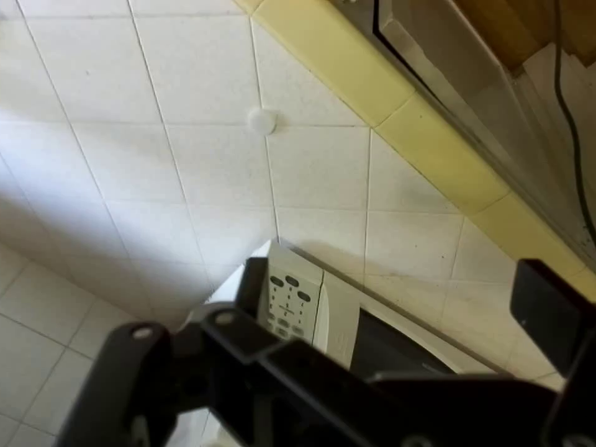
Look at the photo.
Depth to the button panel located at column 290, row 304, please.
A: 91.2cm
B: 49.9cm
B: 49.9cm
Any idea how far the button panel located at column 290, row 304 is from the surface at column 110, row 126?
A: 16.4cm
B: 5.8cm
C: 27.5cm
D: 9.7cm
C: 27.5cm
Does the surface at column 419, row 41 lie beyond 100cm of the camera?
A: Yes
B: No
B: No
closer one? the surface at column 64, row 385 / the surface at column 43, row 58
A: the surface at column 43, row 58
B: the surface at column 64, row 385
A: the surface at column 43, row 58
Camera-to-surface at column 110, row 126 range?
A: 74.4cm
B: 49.7cm
B: 49.7cm
Depth reading at the surface at column 12, row 392?
A: 13.9cm
B: 60.3cm
C: 28.9cm
B: 60.3cm
From the camera's point of view, is the surface at column 246, row 67 or the surface at column 432, row 313 farther away?
A: the surface at column 246, row 67
B: the surface at column 432, row 313
B: the surface at column 432, row 313
I'm wondering how far the surface at column 12, row 392 is from the surface at column 246, row 67.
A: 101.6cm
B: 52.2cm
B: 52.2cm
